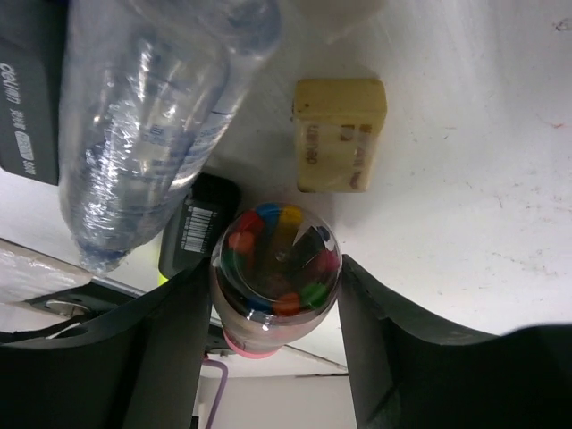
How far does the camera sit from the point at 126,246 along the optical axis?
103 millimetres

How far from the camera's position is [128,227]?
0.09m

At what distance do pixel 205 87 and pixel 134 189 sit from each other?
0.03 metres

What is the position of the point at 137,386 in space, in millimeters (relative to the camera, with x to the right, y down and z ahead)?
(-31, 35, 73)

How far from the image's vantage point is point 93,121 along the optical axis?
7.1 cm

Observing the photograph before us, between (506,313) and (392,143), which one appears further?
(506,313)

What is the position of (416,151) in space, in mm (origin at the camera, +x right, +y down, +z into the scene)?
(39, -20, 107)

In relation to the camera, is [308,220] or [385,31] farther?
[308,220]

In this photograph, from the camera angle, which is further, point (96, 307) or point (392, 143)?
point (96, 307)

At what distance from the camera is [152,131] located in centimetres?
6.8

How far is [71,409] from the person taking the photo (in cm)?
5.6

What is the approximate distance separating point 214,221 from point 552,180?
4.56 inches

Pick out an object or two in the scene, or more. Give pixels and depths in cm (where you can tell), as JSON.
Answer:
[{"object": "clear plastic tube", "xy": [153, 115]}, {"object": "cream eraser", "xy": [340, 133], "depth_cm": 8.6}, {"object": "barcode label", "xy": [201, 223], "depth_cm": 12.9}, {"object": "clear container", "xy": [277, 308]}]

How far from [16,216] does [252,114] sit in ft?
0.44

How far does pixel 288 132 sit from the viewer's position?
0.341 ft

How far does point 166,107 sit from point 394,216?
0.336 ft

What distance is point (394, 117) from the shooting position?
0.10 metres

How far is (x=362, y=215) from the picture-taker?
14.2cm
